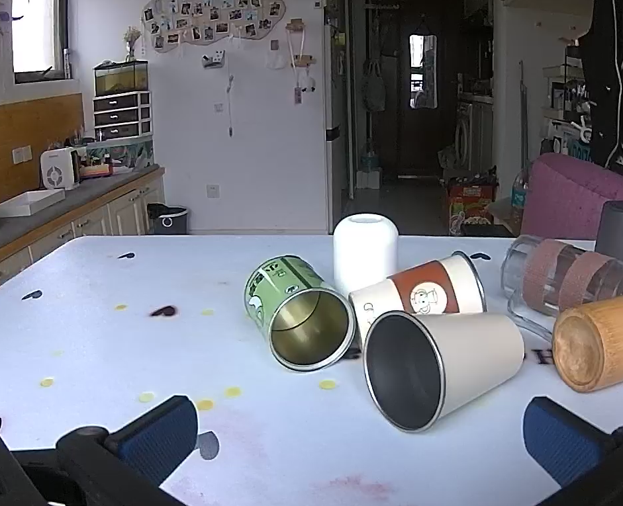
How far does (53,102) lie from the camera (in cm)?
267.6

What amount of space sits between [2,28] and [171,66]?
1.11 metres

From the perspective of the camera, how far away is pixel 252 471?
29.0cm

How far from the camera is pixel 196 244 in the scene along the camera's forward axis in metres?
0.73

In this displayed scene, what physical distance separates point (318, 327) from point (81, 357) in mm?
232

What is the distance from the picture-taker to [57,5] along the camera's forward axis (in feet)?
8.80

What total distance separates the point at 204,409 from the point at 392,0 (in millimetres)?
4646

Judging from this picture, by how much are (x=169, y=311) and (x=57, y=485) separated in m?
0.45

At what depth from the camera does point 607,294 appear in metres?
0.38

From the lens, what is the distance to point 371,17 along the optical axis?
13.919 feet

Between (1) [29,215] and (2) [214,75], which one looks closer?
(1) [29,215]

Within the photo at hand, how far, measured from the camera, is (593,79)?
1163mm

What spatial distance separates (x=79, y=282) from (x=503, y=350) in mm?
529

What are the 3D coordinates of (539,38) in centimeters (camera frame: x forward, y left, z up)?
(235.5, -122.9, 122.0)

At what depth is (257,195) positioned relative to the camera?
3060 mm

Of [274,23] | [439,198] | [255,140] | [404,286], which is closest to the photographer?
[404,286]

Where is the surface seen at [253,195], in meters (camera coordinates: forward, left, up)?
(3.064, 0.361, 0.359)

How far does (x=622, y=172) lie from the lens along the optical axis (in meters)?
1.08

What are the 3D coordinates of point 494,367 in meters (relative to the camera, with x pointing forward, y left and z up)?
(0.322, -0.127, -0.079)

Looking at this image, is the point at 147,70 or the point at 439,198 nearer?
the point at 147,70

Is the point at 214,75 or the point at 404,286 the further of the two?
the point at 214,75

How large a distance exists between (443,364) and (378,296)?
0.388 ft

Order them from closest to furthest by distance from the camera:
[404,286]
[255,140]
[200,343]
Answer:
[404,286]
[200,343]
[255,140]
